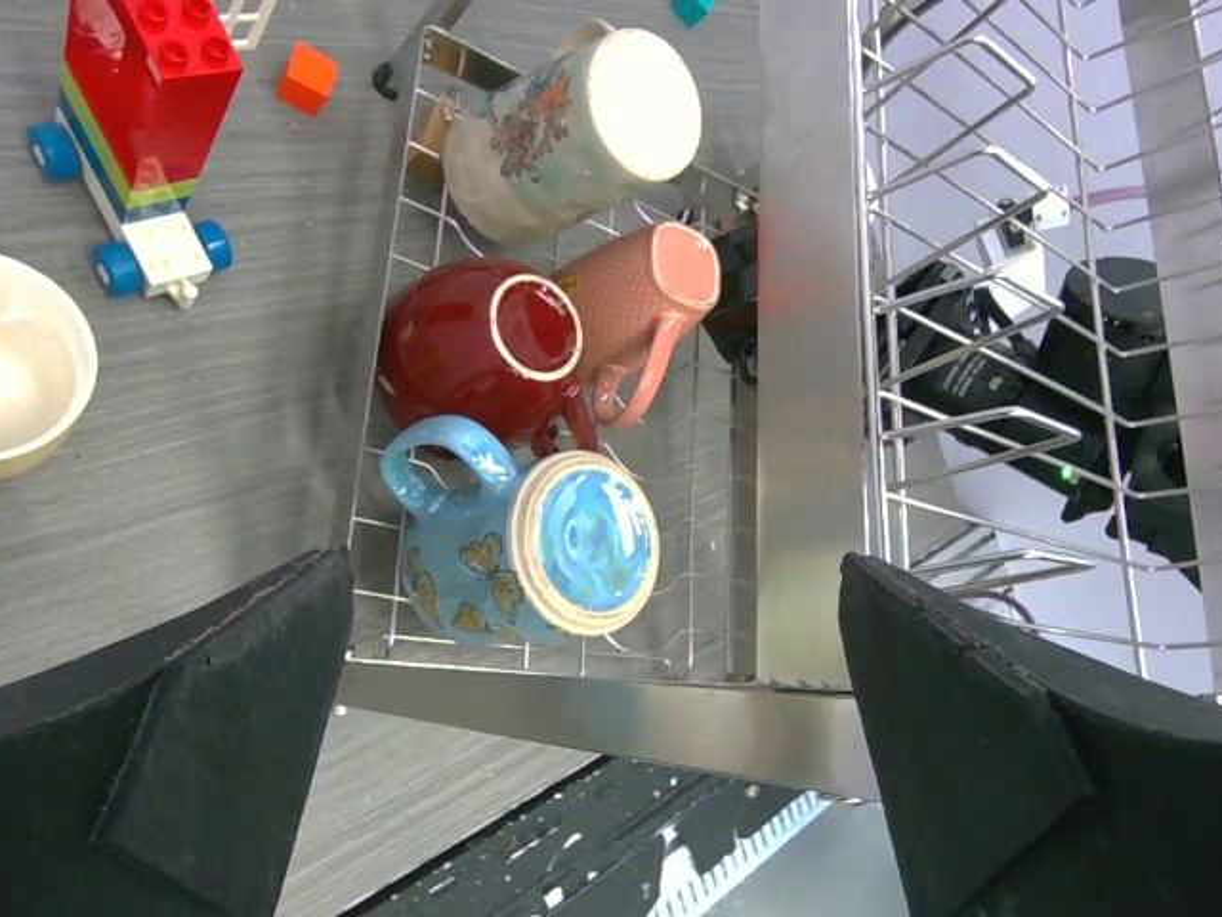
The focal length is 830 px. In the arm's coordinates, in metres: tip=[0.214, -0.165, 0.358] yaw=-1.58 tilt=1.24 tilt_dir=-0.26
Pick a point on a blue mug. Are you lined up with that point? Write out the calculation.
Blue mug: at (531, 543)
Going straight down, the gripper lands at: (199, 654)
Error right in the picture ≈ 0.095 m
Error up in the picture ≈ 0.043 m
Picture right, in the arm's axes = (cos(yaw), sin(yaw)) = (cos(-1.58), sin(-1.58)) = (-0.009, -1.000)
Picture up, in the arm's axes = (-sin(yaw), cos(yaw)) = (1.000, -0.009)
Move = error right · picture right + error up · picture up = 0.095 · (-0.009, -1.000) + 0.043 · (1.000, -0.009) = (0.042, -0.095) m
New position = tip + move = (0.214, -0.165) + (0.042, -0.095) = (0.256, -0.260) m
Distance to move = √(0.042² + (-0.095)²) = 0.104 m
Lined up (within 0.02 m)? 0.104 ≥ 0.02, so no
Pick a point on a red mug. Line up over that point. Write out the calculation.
Red mug: at (480, 325)
Going straight down, the gripper lands at: (199, 654)
Error right in the picture ≈ 0.082 m
Error up in the picture ≈ 0.154 m
Picture right, in the arm's axes = (cos(yaw), sin(yaw)) = (cos(-1.58), sin(-1.58)) = (-0.009, -1.000)
Picture up, in the arm's axes = (-sin(yaw), cos(yaw)) = (1.000, -0.009)
Move = error right · picture right + error up · picture up = 0.082 · (-0.009, -1.000) + 0.154 · (1.000, -0.009) = (0.153, -0.083) m
New position = tip + move = (0.214, -0.165) + (0.153, -0.083) = (0.367, -0.248) m
Distance to move = √(0.153² + (-0.083)²) = 0.174 m
Lined up to begin with (within 0.02 m)? 0.174 ≥ 0.02, so no
